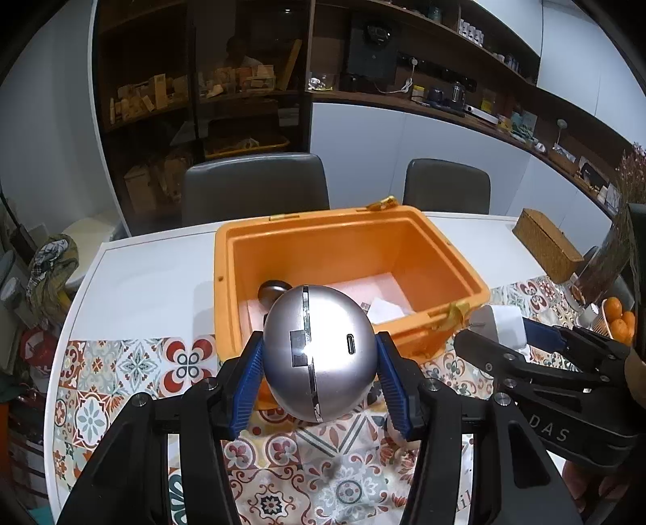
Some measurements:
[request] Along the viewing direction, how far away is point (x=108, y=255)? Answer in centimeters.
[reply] 44.2
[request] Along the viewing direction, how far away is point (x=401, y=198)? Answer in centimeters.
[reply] 112.6
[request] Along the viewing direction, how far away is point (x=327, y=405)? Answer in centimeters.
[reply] 9.0
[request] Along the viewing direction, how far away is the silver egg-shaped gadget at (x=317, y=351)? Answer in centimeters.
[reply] 9.4
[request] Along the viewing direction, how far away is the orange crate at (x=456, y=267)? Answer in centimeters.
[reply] 28.4
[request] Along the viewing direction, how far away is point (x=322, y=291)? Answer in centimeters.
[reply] 11.0
